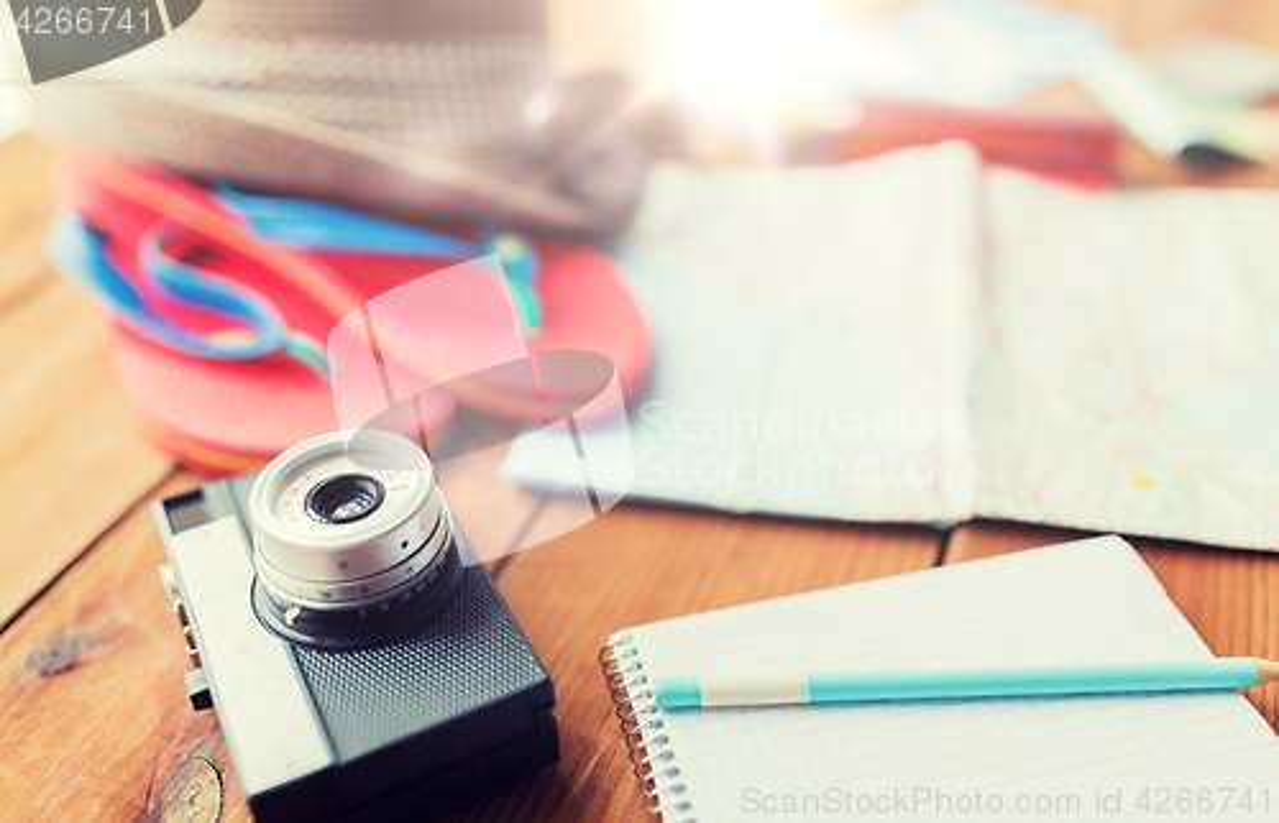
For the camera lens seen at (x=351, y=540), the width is 5 cm.
